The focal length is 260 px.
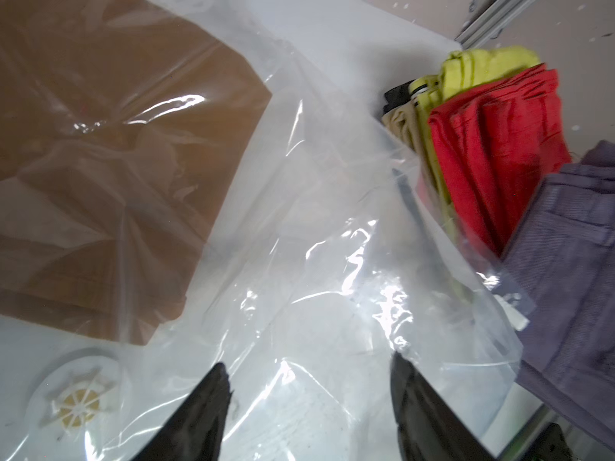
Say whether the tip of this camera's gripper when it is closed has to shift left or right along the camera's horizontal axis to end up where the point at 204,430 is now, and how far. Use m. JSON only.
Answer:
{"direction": "left", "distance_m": 0.030}

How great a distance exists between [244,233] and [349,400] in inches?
7.59

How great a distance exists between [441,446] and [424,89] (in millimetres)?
368

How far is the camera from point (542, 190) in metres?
0.256

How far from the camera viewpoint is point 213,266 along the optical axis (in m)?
0.237

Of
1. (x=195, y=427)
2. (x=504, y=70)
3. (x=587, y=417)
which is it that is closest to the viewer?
(x=195, y=427)

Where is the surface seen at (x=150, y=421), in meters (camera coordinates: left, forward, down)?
(0.114, 0.192, 0.131)

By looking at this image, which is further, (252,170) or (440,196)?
(440,196)

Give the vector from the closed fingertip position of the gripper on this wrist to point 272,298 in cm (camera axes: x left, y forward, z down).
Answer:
(3.6, 15.9, 1.4)

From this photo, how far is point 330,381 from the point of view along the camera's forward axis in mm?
264

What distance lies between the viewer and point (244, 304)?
9.54 inches

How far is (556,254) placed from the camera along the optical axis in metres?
0.243

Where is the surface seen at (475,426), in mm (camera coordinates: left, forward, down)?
(-218, 337, 238)

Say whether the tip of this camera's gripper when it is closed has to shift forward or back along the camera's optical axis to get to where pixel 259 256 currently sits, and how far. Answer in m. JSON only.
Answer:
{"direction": "forward", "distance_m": 0.163}

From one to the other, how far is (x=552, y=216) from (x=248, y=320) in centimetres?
30.2

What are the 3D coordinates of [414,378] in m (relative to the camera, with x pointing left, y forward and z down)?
(-0.034, 0.082, 0.044)

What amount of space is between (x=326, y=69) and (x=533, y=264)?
1.118ft

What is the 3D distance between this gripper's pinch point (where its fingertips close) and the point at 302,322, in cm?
17.2

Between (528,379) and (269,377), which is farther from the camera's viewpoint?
(528,379)

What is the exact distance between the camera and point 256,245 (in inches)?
10.26

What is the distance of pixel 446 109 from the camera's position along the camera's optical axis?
0.292 metres

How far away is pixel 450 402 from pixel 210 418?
35.0 cm

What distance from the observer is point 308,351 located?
0.854 ft

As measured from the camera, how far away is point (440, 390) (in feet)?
1.049

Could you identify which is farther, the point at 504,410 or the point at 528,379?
the point at 504,410

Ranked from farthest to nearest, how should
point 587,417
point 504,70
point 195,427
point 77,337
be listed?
point 504,70, point 587,417, point 77,337, point 195,427

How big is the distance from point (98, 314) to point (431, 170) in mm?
358
